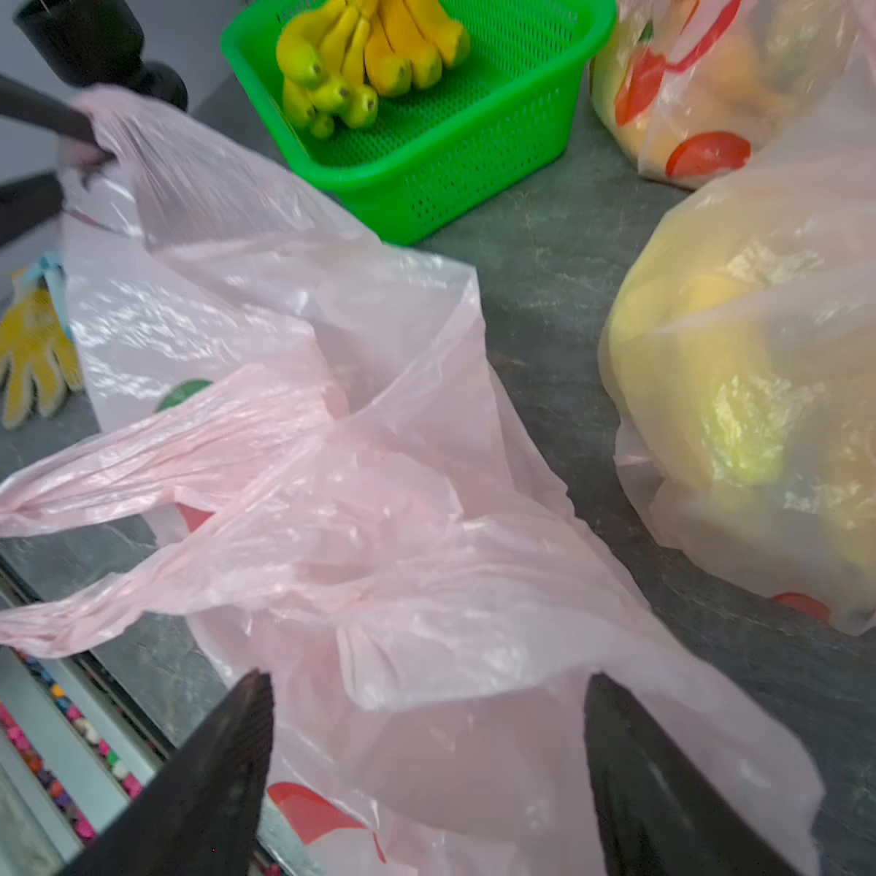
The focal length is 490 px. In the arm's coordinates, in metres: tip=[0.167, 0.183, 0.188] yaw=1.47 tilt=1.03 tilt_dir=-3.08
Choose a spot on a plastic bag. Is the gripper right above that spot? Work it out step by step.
Plastic bag: at (836, 296)
Where the gripper would land: (518, 733)
Error right in the picture ~ 0.138 m
Error up in the picture ~ 0.127 m
Picture right, in the arm's axes = (cos(yaw), sin(yaw)) = (cos(1.47), sin(1.47)) = (0.101, 0.995)
Picture up, in the arm's axes = (-sin(yaw), cos(yaw)) = (-0.995, 0.101)
Move = error right * picture right + error up * picture up = 0.138 * (0.101, 0.995) + 0.127 * (-0.995, 0.101) = (-0.112, 0.150) m
New position = tip + move = (0.167, 0.183) + (-0.112, 0.150) = (0.055, 0.333) m
Length of the move = sqrt((-0.112)**2 + 0.150**2) = 0.187 m
Lined up (within 0.02 m)? 0.187 >= 0.02, so no
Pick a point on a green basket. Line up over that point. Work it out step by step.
Green basket: at (466, 135)
Where the gripper would land: (518, 733)
Error right in the picture ~ 0.001 m
Error up in the picture ~ 0.344 m
Picture right, in the arm's axes = (cos(yaw), sin(yaw)) = (cos(1.47), sin(1.47)) = (0.101, 0.995)
Picture up, in the arm's axes = (-sin(yaw), cos(yaw)) = (-0.995, 0.101)
Move = error right * picture right + error up * picture up = 0.001 * (0.101, 0.995) + 0.344 * (-0.995, 0.101) = (-0.342, 0.036) m
New position = tip + move = (0.167, 0.183) + (-0.342, 0.036) = (-0.175, 0.219) m
Length of the move = sqrt((-0.342)**2 + 0.036**2) = 0.344 m
Lined up before moving (within 0.02 m)? 0.344 >= 0.02, so no
